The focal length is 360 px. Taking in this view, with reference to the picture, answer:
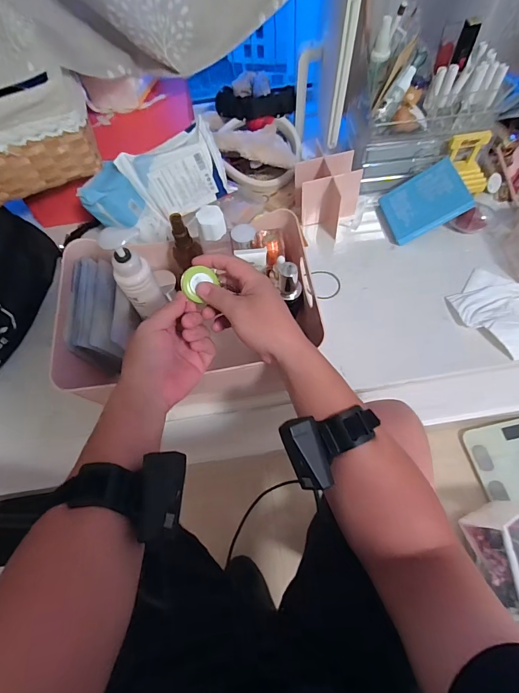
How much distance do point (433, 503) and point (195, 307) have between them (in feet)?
1.037

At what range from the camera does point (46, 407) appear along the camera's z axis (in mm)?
665

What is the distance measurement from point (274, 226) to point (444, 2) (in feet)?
1.597

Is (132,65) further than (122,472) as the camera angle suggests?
Yes

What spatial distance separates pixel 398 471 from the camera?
0.343 meters

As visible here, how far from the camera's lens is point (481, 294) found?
60.0cm

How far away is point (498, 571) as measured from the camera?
77.3 centimetres

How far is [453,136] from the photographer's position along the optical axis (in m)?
0.625

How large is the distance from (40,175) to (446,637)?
752 mm

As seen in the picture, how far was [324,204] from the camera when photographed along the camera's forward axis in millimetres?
640

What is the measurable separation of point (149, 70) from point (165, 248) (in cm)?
34.8

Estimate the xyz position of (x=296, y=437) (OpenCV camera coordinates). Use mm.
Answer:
(34, 86, 337)

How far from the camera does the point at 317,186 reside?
0.625 metres

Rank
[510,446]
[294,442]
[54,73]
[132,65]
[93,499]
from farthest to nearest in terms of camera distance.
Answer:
[510,446] > [132,65] > [54,73] > [294,442] > [93,499]

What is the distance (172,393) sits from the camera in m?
0.380

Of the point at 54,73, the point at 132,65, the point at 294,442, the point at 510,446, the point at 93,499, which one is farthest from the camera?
the point at 510,446

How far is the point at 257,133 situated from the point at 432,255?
0.385 metres

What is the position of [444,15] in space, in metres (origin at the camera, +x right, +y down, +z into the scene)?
(0.312, -0.554, 0.625)

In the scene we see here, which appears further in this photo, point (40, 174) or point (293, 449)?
point (40, 174)

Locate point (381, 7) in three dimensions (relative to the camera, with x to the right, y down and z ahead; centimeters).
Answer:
(19.1, -52.8, 58.2)

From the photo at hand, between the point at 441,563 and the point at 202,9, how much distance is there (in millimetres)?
794

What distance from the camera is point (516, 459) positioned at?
1.022 meters

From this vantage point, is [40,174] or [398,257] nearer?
[40,174]
